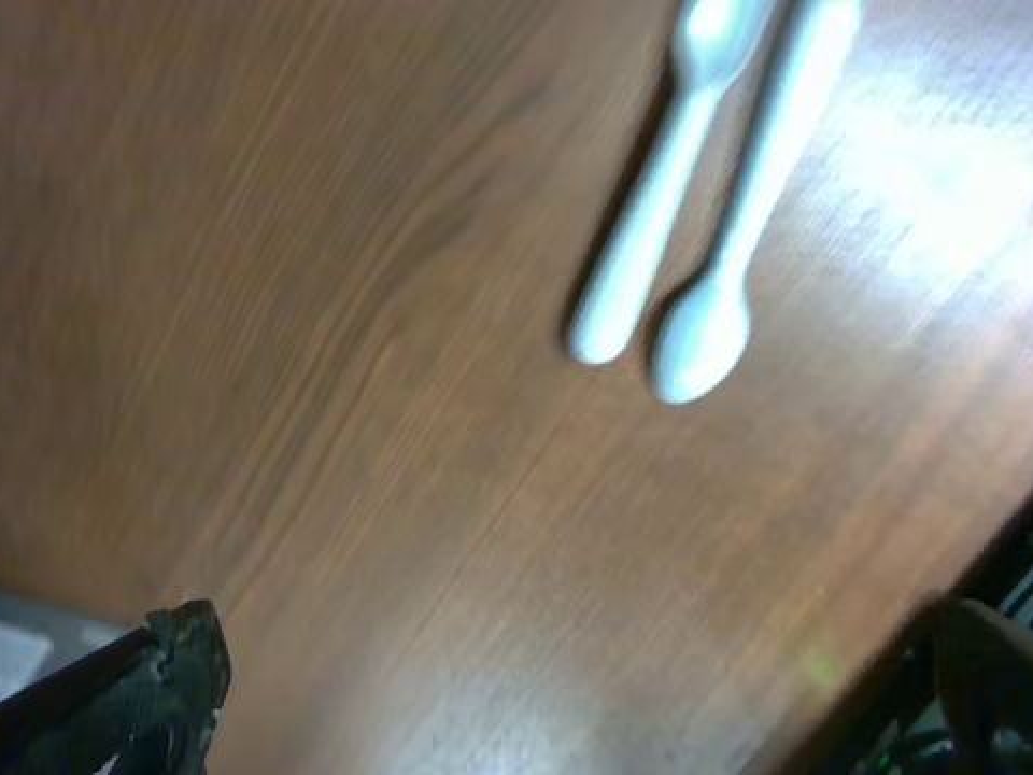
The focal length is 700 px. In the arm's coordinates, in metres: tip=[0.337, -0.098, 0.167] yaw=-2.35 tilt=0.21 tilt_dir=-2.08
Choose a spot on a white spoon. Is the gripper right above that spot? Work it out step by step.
White spoon: at (706, 326)
Spot straight below the gripper: (467, 308)
Error right in the image ~ 0.091 m
Error up in the image ~ -0.010 m
Image right, in the arm's axes = (cos(yaw), sin(yaw)) = (cos(-2.35), sin(-2.35)) = (-0.703, -0.711)
Image up, in the arm's axes = (-sin(yaw), cos(yaw)) = (0.711, -0.703)
Move = error right * image right + error up * image up = 0.091 * (-0.703, -0.711) + (-0.010) * (0.711, -0.703) = (-0.071, -0.058) m
Goal = tip + move = (0.337, -0.098) + (-0.071, -0.058) = (0.266, -0.156) m
Length of the move = sqrt((-0.071)**2 + (-0.058)**2) = 0.092 m
Lined up (within 0.02 m)? 0.092 >= 0.02, so no
